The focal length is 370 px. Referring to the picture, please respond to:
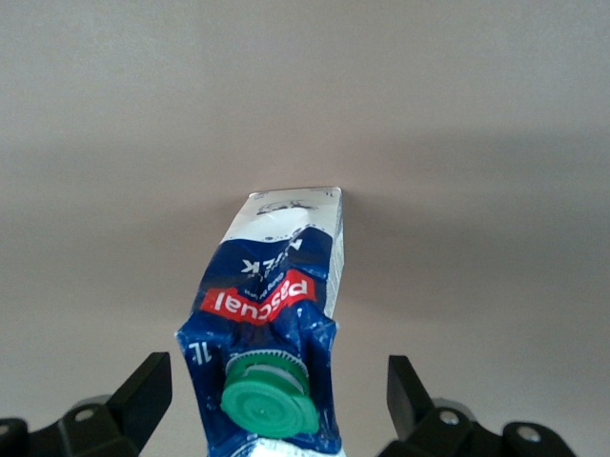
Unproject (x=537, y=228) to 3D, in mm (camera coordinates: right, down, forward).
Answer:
(185, -2, 295)

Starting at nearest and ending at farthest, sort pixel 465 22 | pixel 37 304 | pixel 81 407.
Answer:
pixel 81 407, pixel 465 22, pixel 37 304

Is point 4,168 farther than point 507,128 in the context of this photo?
Yes

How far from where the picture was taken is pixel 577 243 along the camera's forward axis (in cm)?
29.7

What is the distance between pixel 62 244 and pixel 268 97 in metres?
0.23

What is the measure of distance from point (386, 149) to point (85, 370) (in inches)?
14.75

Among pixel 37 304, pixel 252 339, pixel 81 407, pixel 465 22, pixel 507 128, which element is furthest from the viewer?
pixel 37 304

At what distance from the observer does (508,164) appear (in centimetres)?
27.8

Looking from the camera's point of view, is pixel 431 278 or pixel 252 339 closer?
pixel 252 339

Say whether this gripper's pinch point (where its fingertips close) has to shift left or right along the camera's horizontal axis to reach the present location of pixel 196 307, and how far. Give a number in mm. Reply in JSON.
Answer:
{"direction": "left", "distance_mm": 32}

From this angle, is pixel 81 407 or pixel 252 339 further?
pixel 252 339

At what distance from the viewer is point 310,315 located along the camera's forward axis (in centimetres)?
13.3

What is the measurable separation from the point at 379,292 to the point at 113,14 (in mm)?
296

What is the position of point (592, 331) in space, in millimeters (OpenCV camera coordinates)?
(255, 91, 327)

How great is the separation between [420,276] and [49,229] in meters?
0.33

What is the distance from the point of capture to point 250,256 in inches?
7.32

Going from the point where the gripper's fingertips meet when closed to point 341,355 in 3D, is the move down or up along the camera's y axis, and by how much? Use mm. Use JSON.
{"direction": "down", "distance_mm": 61}

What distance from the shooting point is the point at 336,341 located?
0.35 meters

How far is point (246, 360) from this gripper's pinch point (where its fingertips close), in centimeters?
4.0

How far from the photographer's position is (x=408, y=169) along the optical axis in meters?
0.28

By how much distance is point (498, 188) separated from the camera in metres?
0.28

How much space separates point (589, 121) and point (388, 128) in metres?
0.14

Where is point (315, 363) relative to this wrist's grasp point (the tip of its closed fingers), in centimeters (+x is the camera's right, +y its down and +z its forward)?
(1.4, -1.2, -3.1)

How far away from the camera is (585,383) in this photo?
0.35 meters

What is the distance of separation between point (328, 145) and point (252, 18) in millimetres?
102

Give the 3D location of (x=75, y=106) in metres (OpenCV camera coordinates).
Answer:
(-0.179, -0.096, 0.282)

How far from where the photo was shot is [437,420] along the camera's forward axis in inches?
4.06
